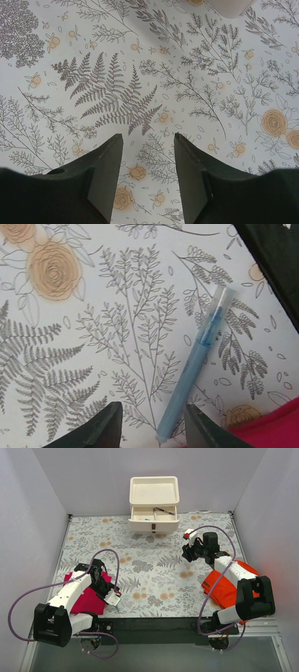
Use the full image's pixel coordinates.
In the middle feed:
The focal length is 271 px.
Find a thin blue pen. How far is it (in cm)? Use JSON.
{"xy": [196, 359], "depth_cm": 18.0}
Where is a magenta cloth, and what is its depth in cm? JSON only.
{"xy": [271, 442], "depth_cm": 17.6}
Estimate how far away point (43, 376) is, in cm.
21.6
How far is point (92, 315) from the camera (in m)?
0.194
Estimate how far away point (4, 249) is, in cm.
19.1
